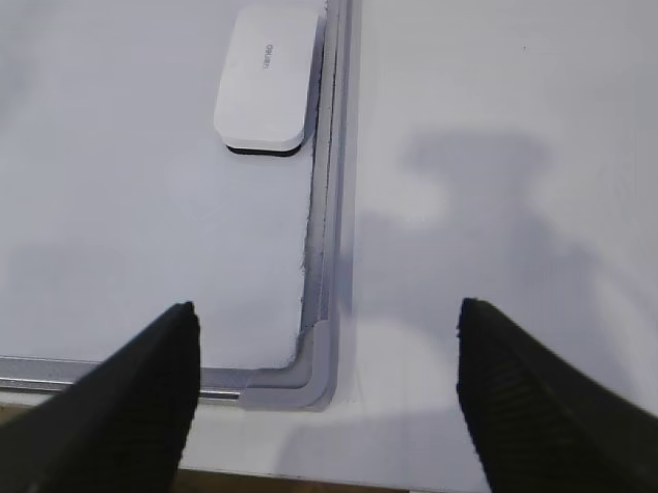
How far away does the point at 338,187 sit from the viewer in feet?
1.146

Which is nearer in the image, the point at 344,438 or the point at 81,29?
the point at 344,438

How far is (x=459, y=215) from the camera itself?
340 millimetres

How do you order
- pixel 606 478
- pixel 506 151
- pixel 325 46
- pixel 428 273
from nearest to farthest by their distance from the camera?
pixel 606 478 < pixel 428 273 < pixel 506 151 < pixel 325 46

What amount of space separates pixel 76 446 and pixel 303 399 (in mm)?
213

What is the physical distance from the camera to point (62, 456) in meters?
0.066

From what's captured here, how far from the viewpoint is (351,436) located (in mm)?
282

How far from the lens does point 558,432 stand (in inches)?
2.92

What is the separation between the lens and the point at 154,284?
1.035 feet

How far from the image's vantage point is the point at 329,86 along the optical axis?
38.2cm

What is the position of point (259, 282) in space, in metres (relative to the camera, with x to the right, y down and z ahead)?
(-0.042, 0.022, 0.312)

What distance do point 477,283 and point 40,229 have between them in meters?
0.283

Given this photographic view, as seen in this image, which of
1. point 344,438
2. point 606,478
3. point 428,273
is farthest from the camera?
point 428,273

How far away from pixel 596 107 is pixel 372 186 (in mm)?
182

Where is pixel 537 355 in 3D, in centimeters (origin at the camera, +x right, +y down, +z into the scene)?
(3.7, 1.9, 9.2)

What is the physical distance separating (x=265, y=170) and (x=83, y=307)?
141 mm

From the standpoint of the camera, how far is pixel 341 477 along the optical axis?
274mm

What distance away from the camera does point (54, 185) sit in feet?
1.150

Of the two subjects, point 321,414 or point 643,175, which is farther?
point 643,175

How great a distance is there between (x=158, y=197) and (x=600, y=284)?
28.9 centimetres

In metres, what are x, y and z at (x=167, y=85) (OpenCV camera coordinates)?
(-0.124, -0.123, 0.389)

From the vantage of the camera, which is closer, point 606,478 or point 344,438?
point 606,478

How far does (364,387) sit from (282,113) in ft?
0.597
